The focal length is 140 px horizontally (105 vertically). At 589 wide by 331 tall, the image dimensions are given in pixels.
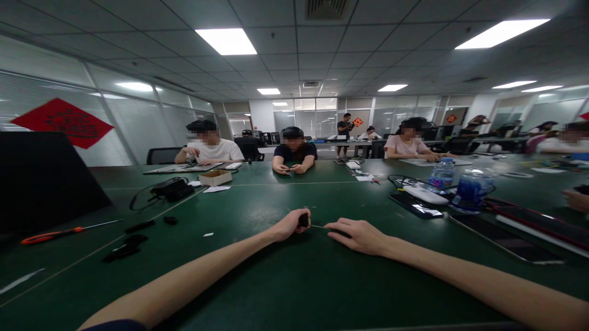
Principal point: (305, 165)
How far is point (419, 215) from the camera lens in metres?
0.455

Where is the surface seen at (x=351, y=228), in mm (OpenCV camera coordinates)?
(101, 184, 317)

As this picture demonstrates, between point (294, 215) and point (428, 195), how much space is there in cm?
51.6

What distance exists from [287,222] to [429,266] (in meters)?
0.280

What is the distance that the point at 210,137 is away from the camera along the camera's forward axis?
1.240 metres

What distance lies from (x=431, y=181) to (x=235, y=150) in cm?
159.0

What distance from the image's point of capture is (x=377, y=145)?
9.931ft

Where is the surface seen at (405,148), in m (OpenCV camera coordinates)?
(1.043, -0.242, 1.497)

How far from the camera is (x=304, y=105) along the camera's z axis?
6.221 metres

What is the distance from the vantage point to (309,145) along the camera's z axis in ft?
4.576

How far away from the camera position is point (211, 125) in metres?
1.225

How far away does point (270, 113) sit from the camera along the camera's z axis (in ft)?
17.461

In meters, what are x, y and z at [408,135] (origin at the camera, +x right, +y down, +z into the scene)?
(0.953, -0.373, 1.320)

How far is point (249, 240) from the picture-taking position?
11.66 inches

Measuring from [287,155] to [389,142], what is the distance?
109.6 cm

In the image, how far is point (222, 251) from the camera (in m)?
0.269
